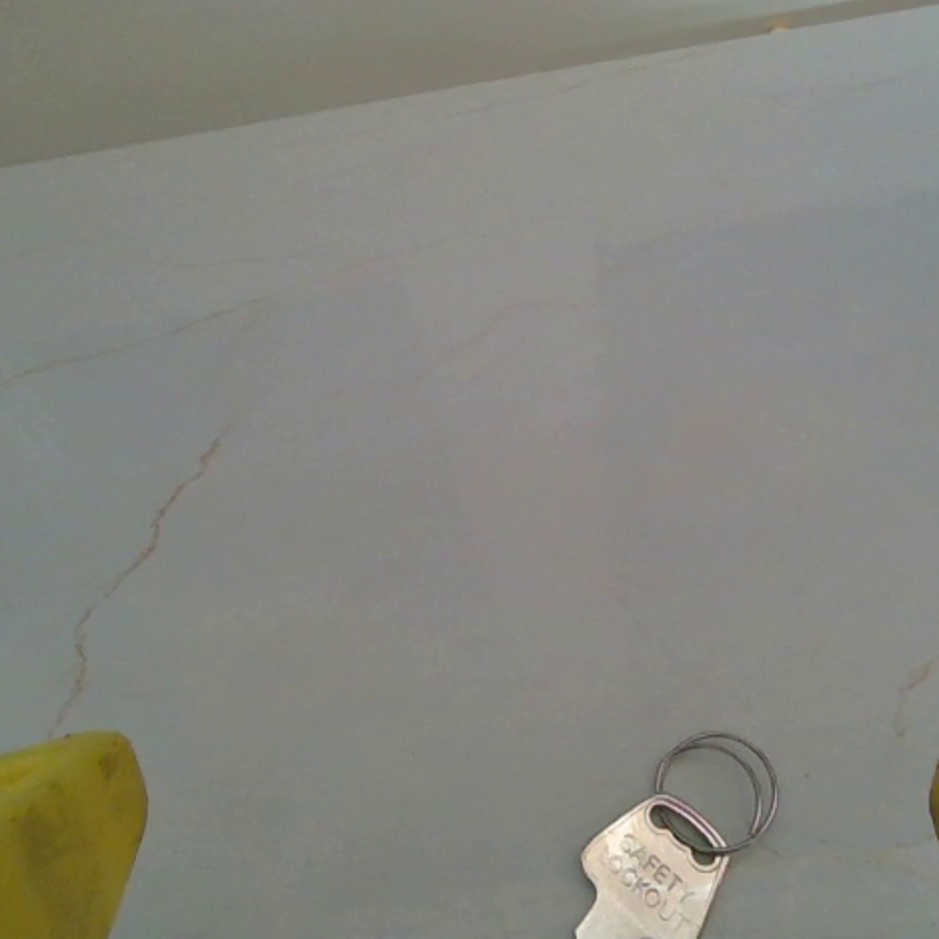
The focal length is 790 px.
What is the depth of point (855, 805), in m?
0.144
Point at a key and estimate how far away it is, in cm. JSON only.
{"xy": [655, 889], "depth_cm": 13.8}
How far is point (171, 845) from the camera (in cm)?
15.5
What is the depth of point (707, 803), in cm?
14.8
